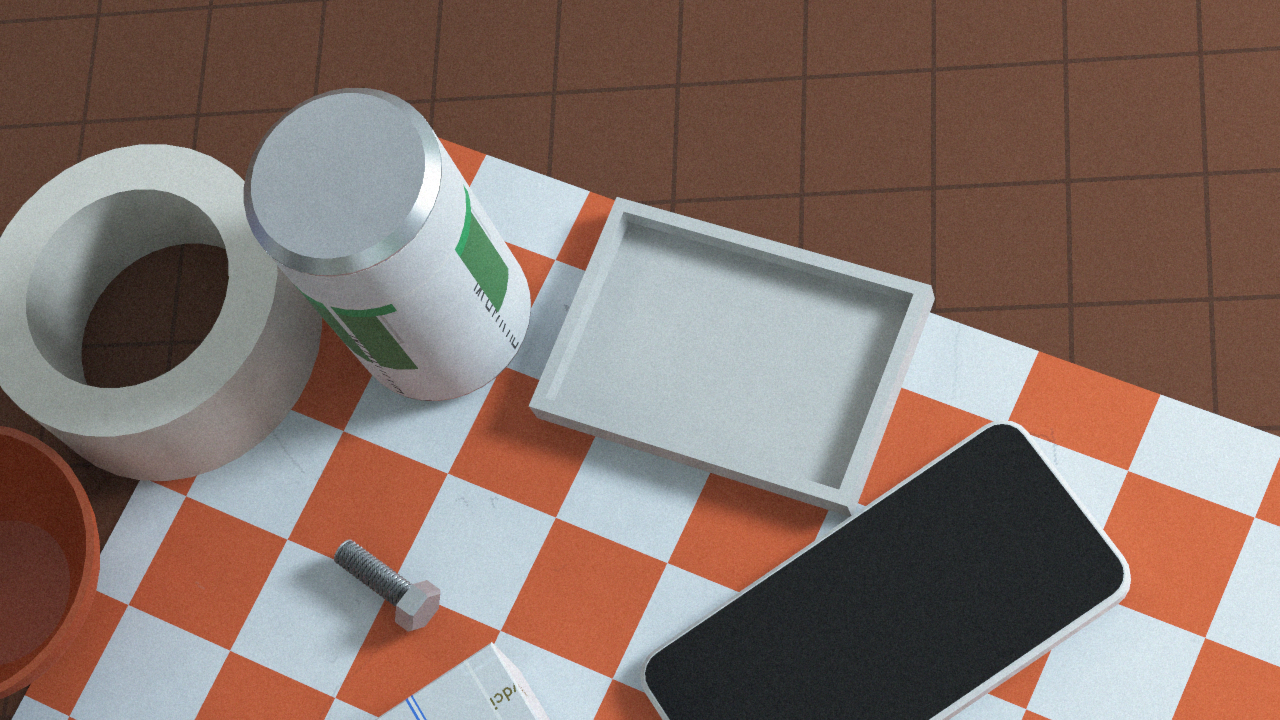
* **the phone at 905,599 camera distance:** 835 mm.
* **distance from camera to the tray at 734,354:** 885 mm.
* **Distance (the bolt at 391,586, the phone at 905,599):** 176 mm.
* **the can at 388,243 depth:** 796 mm.
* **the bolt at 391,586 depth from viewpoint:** 871 mm.
